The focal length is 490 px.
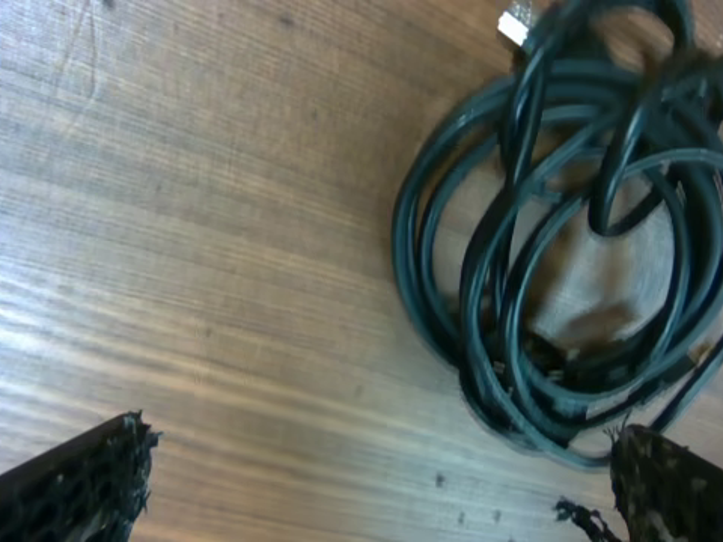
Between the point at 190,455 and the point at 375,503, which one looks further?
the point at 375,503

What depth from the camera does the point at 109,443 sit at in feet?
0.277

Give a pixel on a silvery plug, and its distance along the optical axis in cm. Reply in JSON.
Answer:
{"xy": [517, 24], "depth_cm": 15.8}

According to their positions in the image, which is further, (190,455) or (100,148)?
(190,455)

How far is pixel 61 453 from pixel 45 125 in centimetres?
10.5

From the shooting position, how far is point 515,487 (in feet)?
0.757

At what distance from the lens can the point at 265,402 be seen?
0.614 ft

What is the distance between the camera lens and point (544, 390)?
0.514 ft

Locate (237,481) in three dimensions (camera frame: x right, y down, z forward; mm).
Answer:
(-49, 84, 197)

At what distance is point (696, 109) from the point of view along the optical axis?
0.137 meters

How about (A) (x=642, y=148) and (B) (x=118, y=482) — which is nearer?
(B) (x=118, y=482)

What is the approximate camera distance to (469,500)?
0.746 ft

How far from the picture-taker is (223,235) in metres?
0.163

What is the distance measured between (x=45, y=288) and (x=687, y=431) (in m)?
0.293

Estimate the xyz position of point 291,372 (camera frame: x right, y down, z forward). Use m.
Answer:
(-0.026, 0.038, 0.185)

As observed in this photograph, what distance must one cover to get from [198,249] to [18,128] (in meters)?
0.058

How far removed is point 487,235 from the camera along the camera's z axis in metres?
0.137

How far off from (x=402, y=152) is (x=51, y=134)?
10.5 cm
